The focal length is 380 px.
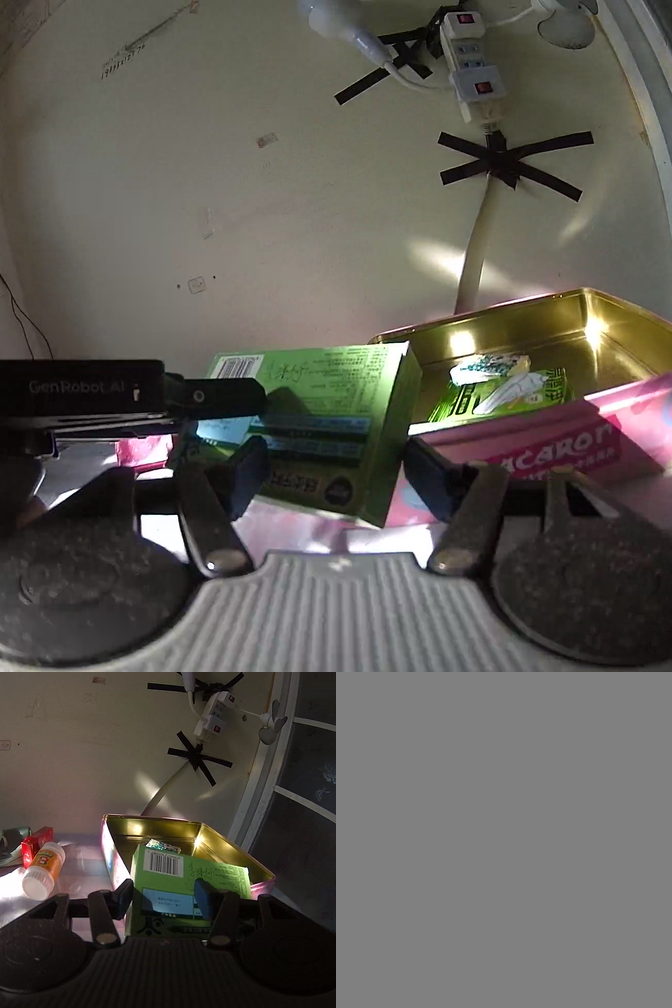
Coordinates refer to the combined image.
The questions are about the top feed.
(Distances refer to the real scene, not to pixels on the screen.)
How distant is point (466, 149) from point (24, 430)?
0.539 m

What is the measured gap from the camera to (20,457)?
11.0 cm

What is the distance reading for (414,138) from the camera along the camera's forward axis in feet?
1.553

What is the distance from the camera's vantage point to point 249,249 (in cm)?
58.0

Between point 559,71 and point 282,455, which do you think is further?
point 559,71

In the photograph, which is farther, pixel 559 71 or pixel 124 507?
pixel 559 71

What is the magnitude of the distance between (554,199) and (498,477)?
1.641 ft

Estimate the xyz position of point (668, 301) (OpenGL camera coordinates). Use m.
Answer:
(0.513, 0.062, -0.427)

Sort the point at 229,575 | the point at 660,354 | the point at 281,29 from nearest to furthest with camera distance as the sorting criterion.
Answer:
the point at 229,575 < the point at 660,354 < the point at 281,29

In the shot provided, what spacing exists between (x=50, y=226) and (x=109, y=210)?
22.6cm

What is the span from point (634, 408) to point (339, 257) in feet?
1.442

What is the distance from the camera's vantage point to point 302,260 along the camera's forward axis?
0.565 m

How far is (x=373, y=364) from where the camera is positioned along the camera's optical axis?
0.150 m

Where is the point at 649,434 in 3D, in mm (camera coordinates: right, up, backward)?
(196, -58, -176)

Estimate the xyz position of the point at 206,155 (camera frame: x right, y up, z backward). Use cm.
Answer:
(-20.9, 29.4, -55.0)

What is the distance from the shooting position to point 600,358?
14.92 inches

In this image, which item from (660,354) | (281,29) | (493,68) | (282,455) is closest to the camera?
(282,455)

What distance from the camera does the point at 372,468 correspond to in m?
0.122

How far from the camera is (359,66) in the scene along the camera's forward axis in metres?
0.456

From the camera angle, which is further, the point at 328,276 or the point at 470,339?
the point at 328,276

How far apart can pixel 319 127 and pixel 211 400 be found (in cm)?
47.6

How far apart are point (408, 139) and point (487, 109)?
11.9 cm

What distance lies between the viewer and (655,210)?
400 mm
